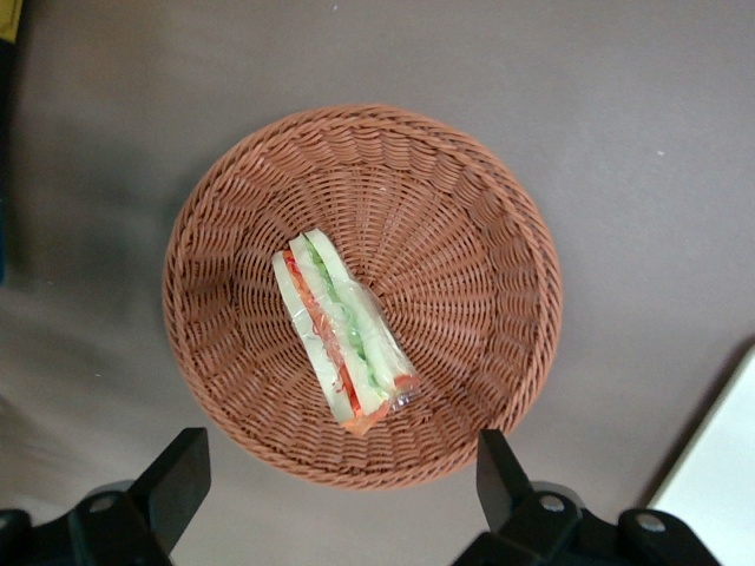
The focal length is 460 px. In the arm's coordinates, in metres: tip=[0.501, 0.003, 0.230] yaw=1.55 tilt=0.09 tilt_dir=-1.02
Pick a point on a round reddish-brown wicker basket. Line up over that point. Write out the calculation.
Round reddish-brown wicker basket: pixel (433, 224)
Going straight down, the gripper lands at: (378, 321)
Error right in the picture ≈ 0.039 m
Error up in the picture ≈ 0.059 m
Picture right, in the arm's axes = (cos(yaw), sin(yaw)) = (cos(1.55), sin(1.55)) = (0.021, 1.000)
Picture up, in the arm's axes = (-sin(yaw), cos(yaw)) = (-1.000, 0.021)
Move = error right × picture right + error up × picture up = 0.039 × (0.021, 1.000) + 0.059 × (-1.000, 0.021) = (-0.058, 0.040) m
Goal = tip + move = (0.501, 0.003) + (-0.058, 0.040) = (0.443, 0.043) m
Length of the move = √((-0.058)² + 0.040²) = 0.070 m
Lined up before moving (within 0.02 m)? 0.070 ≥ 0.02, so no
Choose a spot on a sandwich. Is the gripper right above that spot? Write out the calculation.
Sandwich: pixel (366, 374)
Going straight down, the gripper lands at: (378, 321)
Error right in the picture ≈ -0.005 m
Error up in the picture ≈ -0.023 m
Picture right, in the arm's axes = (cos(yaw), sin(yaw)) = (cos(1.55), sin(1.55)) = (0.021, 1.000)
Picture up, in the arm's axes = (-sin(yaw), cos(yaw)) = (-1.000, 0.021)
Move = error right × picture right + error up × picture up = -0.005 × (0.021, 1.000) + (-0.023) × (-1.000, 0.021) = (0.023, -0.005) m
Goal = tip + move = (0.501, 0.003) + (0.023, -0.005) = (0.524, -0.002) m
Length of the move = √(0.023² + (-0.005)²) = 0.024 m
Lined up (within 0.02 m)? 0.024 ≥ 0.02, so no
